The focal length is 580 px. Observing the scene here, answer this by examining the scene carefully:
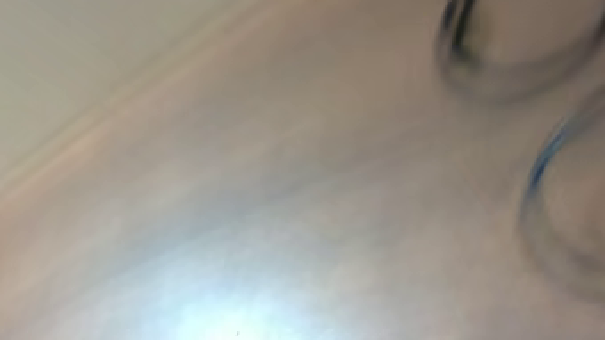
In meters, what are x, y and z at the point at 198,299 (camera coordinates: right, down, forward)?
(-0.098, 0.122, 0.530)

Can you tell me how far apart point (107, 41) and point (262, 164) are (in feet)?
0.789

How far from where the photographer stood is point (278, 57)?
1.825ft

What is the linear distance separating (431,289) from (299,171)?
0.500 feet

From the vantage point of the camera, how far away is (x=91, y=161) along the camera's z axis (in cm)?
68.4

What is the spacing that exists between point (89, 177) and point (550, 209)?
19.87 inches

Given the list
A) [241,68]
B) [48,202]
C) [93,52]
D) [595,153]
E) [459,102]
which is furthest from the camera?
[48,202]

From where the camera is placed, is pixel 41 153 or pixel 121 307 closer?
pixel 121 307

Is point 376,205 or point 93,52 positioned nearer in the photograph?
point 376,205

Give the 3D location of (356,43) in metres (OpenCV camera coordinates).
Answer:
(0.044, -0.108, 0.511)

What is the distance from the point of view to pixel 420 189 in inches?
17.43

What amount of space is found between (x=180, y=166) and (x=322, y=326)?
23.5cm

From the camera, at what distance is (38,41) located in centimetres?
59.0

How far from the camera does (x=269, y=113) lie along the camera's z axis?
545 millimetres

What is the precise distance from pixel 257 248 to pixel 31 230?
38.1cm

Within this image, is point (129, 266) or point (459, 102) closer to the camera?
point (459, 102)

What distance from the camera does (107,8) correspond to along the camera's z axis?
1.887 ft

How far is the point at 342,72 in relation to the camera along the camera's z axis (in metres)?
0.511

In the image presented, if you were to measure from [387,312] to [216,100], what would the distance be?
280 millimetres

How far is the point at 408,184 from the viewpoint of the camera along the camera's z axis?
449 mm

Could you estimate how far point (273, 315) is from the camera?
18.96 inches

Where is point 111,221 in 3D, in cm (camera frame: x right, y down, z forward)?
(-21.7, 5.9, 63.1)

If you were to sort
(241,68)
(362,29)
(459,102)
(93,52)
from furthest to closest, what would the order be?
(93,52) > (241,68) > (362,29) > (459,102)
